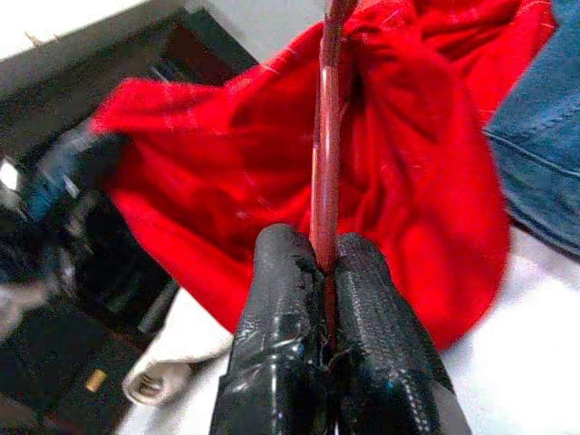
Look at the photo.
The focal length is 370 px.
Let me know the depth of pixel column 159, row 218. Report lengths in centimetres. 23.2 centimetres
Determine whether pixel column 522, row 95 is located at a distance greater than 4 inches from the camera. yes
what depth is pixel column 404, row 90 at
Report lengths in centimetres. 21.1 centimetres
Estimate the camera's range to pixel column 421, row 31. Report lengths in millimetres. 281 millimetres
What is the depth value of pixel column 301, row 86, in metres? 0.220 metres
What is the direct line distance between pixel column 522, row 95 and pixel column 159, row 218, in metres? 0.234 metres
